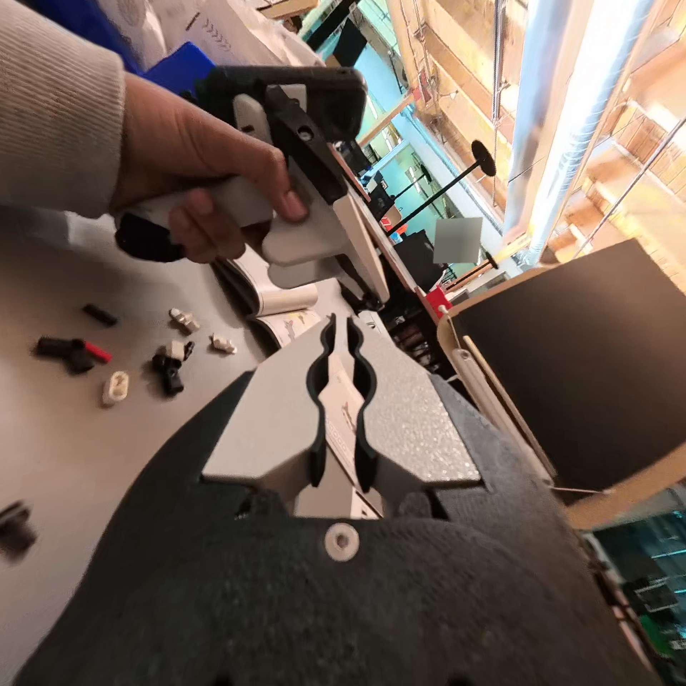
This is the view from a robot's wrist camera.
Input: Looking at this photo, is pixel (638, 611) or pixel (631, 54) farther from where the picture was taken?
Output: pixel (638, 611)
Input: Based on this photo, what's the distance between pixel (346, 386) and pixel (362, 401)? Roughly is fine. Say it as you would aloud.
Output: four centimetres
Input: closest to cam between pixel (256, 421) and pixel (101, 122)?
Output: pixel (256, 421)
Input: What is the distance between the camera and pixel (346, 386)? Roughly is fine. Say it as you would aloud.
Output: thirty-seven centimetres
Input: depth check: pixel (362, 401) beyond pixel (511, 43)? (yes/no)
Output: no
